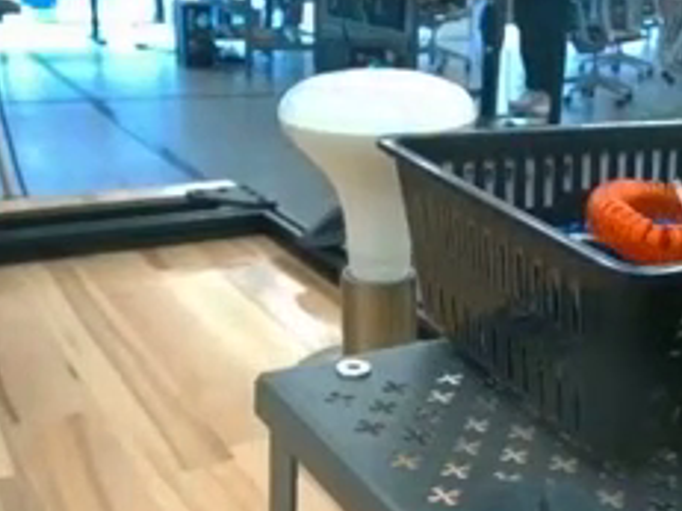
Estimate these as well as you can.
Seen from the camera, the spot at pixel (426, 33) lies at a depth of 4.965 meters.
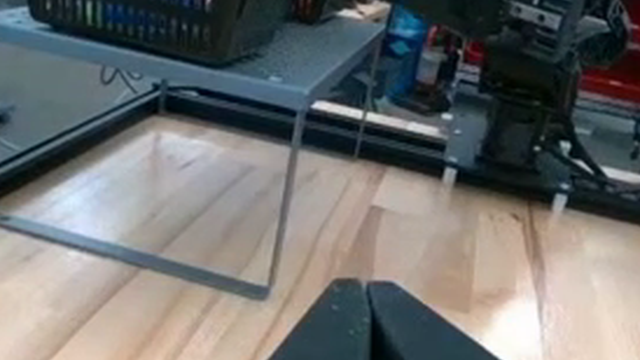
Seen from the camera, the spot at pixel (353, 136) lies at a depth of 0.766 meters.
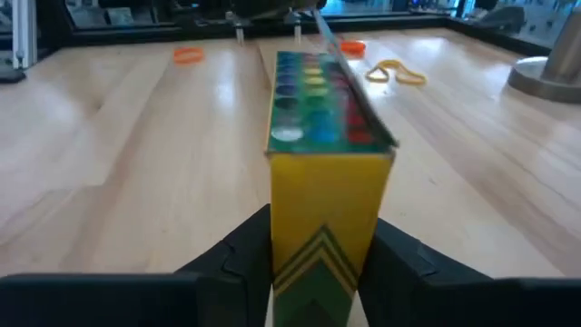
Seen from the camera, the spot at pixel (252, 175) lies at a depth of 0.205 meters.
